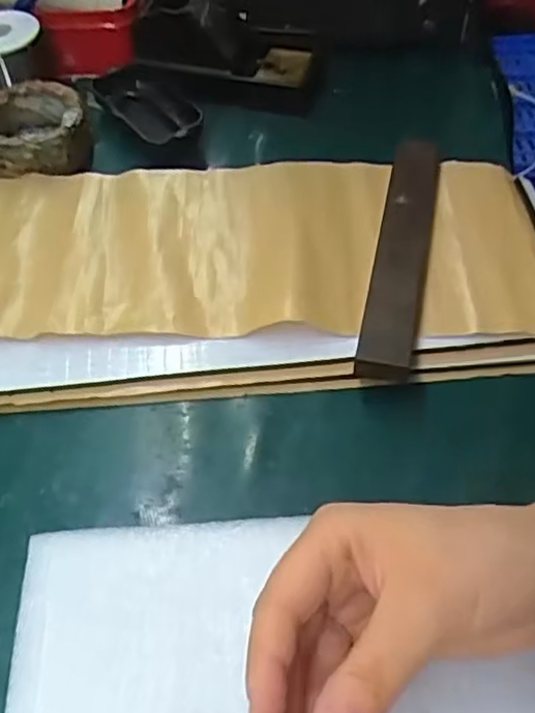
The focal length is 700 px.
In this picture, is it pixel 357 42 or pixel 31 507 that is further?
pixel 357 42

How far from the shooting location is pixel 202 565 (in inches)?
11.71

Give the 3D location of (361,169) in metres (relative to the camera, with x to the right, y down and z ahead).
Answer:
(0.067, -0.134, 0.511)

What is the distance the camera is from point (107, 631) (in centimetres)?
27.7

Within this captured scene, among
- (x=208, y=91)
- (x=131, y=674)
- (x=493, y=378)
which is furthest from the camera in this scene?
(x=208, y=91)

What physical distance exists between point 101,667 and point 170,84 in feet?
1.50

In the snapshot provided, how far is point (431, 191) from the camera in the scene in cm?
48.7

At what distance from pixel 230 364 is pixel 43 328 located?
4.49 inches

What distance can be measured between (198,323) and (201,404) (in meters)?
0.05

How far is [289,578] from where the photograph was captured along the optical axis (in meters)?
0.23

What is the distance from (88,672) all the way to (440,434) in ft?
0.75

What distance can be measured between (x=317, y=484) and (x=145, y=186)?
0.26 m

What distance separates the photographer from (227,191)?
50.4 centimetres

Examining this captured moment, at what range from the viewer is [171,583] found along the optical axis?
0.29 meters

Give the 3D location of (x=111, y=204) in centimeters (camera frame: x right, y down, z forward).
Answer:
(-11.1, -10.7, 48.9)

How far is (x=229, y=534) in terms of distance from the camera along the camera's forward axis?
0.31 m

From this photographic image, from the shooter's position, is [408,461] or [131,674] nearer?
[131,674]

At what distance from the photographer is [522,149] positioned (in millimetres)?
1068

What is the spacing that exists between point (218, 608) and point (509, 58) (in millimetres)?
1120

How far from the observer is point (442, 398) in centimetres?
40.9

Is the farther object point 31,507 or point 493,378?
point 493,378

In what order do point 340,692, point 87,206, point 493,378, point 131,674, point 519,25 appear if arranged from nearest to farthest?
point 340,692, point 131,674, point 493,378, point 87,206, point 519,25

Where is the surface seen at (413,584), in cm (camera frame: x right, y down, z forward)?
(4.6, 7.3, 22.3)
